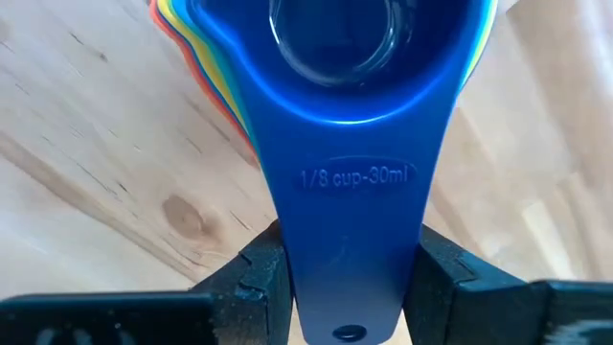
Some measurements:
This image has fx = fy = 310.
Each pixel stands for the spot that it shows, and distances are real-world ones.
If I drew a straight line from the point at 356,248 to the point at 348,218, how long would it be? Roughly is fine. Answer: roughly 1 centimetre
If I drew a straight line from the point at 7,99 to the point at 560,49, how long would it be? Roughly is fine. Answer: roughly 27 centimetres
If I drew a straight line from the point at 328,235 to the point at 81,253, how long would it be? Roughly is fine. Answer: roughly 16 centimetres
Is the point at 560,49 nearer to the camera than the point at 356,248, or the other way round? Answer: The point at 356,248, it seems.
The point at 81,253 — depth? Roughly is fine. Answer: I'd say 16 centimetres.
Tell me the distance between the camera and the point at 328,235. Roughly is fine. Answer: Close to 8 centimetres.
